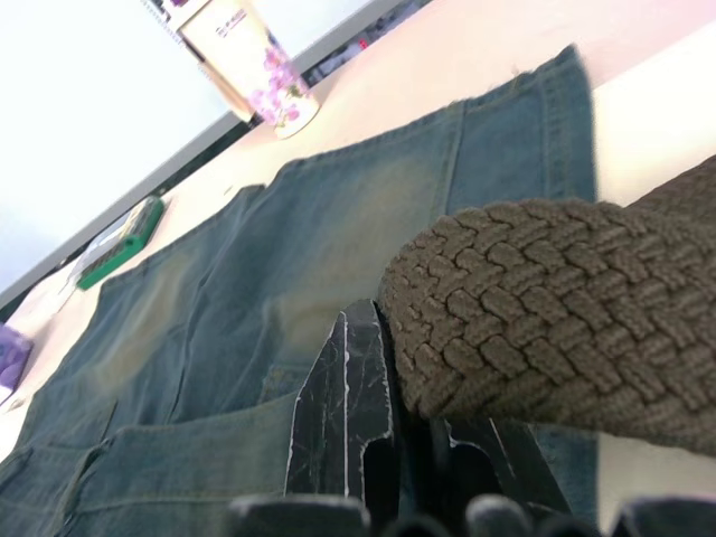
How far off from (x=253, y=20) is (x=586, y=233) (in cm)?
47.4

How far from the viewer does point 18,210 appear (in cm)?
88.9

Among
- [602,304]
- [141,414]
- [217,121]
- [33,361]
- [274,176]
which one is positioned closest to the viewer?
[602,304]

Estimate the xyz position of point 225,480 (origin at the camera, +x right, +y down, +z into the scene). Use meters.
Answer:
(-0.063, 0.100, 0.205)

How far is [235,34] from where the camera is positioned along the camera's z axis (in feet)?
1.429

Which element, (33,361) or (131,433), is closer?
(131,433)

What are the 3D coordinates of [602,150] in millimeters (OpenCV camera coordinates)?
(119, -57, 212)

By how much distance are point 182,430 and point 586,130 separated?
10.51 inches

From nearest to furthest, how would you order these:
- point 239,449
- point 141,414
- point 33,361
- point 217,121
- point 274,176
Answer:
1. point 239,449
2. point 141,414
3. point 274,176
4. point 33,361
5. point 217,121

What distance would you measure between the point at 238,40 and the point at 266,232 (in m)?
0.223

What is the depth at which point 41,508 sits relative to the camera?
29.4 centimetres

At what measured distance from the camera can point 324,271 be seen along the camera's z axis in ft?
0.898

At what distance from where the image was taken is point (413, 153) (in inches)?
11.75

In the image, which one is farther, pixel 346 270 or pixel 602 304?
pixel 346 270

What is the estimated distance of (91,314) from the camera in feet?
1.842

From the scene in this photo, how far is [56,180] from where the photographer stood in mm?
849

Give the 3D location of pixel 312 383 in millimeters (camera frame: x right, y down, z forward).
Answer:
(-7, 18, 69)

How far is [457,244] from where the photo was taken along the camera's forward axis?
68 mm

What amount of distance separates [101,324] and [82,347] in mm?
31

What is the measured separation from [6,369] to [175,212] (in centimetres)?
29.2

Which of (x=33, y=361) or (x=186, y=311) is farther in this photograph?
(x=33, y=361)

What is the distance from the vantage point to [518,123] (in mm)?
249

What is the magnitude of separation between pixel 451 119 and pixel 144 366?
0.304 meters
